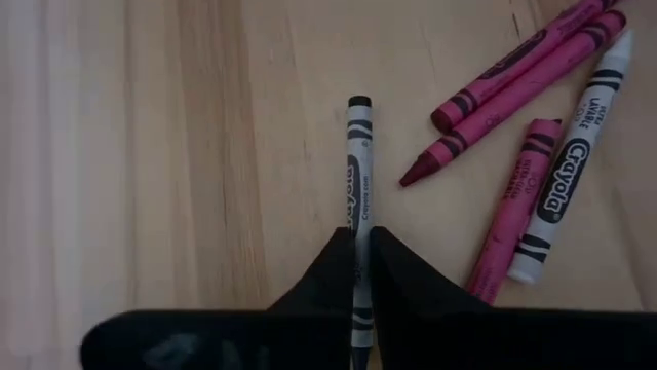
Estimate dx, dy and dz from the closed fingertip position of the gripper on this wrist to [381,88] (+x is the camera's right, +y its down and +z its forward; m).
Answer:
(0.007, -0.053, 0.004)

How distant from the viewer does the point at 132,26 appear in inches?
5.14

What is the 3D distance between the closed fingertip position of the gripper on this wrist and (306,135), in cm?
4.2

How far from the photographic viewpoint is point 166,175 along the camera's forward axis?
0.118 meters

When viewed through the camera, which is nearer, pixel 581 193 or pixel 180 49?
pixel 581 193

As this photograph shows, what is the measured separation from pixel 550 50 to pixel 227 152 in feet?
0.365

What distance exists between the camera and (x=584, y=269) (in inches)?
3.81

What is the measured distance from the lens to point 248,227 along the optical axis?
11.1 centimetres

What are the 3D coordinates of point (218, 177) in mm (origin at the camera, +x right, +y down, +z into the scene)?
(-39, -4, 115)

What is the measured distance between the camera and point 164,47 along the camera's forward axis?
127 mm

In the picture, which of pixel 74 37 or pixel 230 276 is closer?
pixel 230 276

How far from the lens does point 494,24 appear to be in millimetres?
113

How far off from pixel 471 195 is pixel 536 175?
1.9 centimetres

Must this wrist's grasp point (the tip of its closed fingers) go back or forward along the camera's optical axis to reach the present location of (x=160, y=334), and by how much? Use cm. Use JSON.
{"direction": "back", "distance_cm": 7.5}

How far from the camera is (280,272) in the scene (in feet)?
0.351

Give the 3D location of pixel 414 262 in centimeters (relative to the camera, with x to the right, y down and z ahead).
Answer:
(2.0, 1.8, 7.9)

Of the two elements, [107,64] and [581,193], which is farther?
[107,64]

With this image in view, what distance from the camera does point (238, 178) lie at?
11.4 centimetres

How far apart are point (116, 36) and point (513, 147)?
153 millimetres

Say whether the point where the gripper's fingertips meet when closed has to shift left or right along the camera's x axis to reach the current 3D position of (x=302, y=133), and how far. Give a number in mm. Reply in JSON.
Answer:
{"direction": "left", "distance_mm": 20}

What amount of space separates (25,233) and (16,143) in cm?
3.6

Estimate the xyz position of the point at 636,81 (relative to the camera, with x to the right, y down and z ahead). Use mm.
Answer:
(97, -34, 104)

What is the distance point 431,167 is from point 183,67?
97mm

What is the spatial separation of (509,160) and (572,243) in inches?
1.19

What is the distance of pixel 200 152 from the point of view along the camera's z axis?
11.8 centimetres
